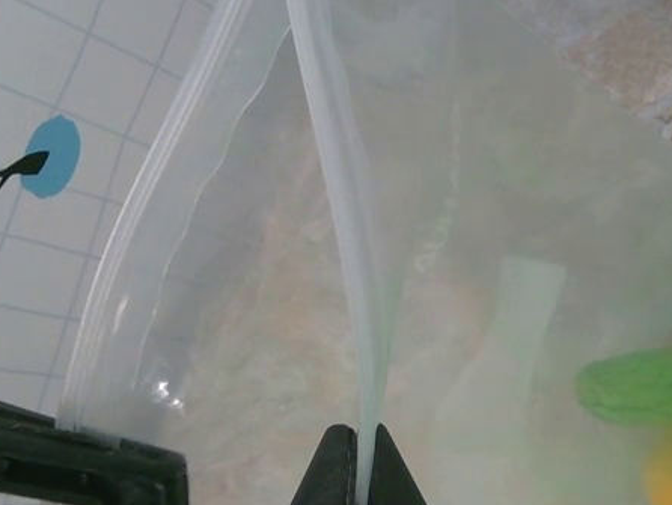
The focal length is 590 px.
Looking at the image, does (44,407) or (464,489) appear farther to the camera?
(44,407)

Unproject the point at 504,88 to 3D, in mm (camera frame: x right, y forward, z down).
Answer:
(133, 462, -130)

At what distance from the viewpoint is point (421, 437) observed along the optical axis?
1.457 ft

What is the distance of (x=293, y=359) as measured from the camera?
57.2 cm

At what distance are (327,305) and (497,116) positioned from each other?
0.230 metres

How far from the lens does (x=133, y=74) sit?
63.1cm

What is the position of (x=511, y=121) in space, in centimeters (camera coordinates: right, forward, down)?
(13.5, 45.0, -10.1)

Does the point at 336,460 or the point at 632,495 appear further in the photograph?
the point at 632,495

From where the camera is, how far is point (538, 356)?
0.403 metres

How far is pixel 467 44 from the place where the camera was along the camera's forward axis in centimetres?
49.8

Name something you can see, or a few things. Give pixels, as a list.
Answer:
- zipper (318,104)

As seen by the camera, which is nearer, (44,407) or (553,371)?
(553,371)

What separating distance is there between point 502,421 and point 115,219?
1.500ft

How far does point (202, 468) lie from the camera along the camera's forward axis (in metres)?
0.603

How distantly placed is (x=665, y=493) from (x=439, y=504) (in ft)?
0.511

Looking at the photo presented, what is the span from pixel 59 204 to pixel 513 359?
0.470 m

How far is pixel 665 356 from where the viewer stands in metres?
0.342

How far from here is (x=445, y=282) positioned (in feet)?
1.499
